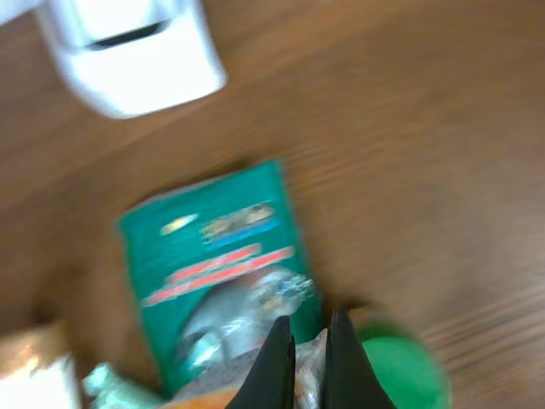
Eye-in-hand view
which is nearer, the spot at <22, 225> or the spot at <128, 83>
spot at <128, 83>
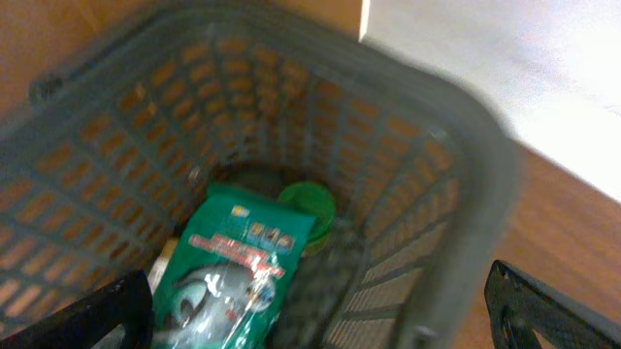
which is nearer, the spot at <410, 150> or the spot at <272, 93>
spot at <410, 150>
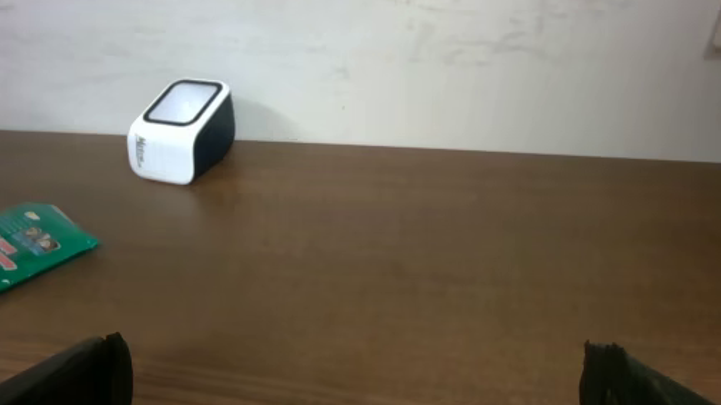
which is nearer, the spot at <15, 354> or the spot at <172, 285>
spot at <15, 354>
